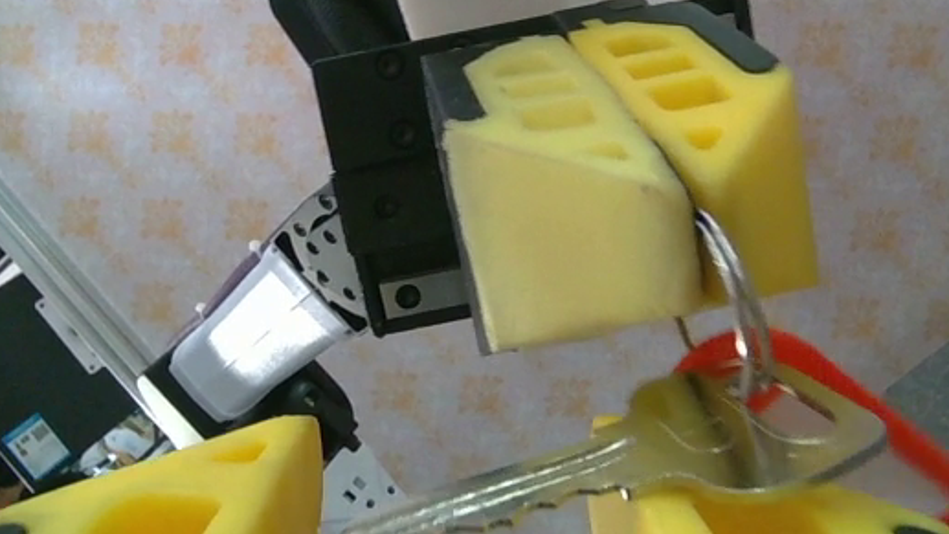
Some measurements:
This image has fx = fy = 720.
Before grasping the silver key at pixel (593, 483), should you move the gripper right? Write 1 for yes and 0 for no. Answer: 1
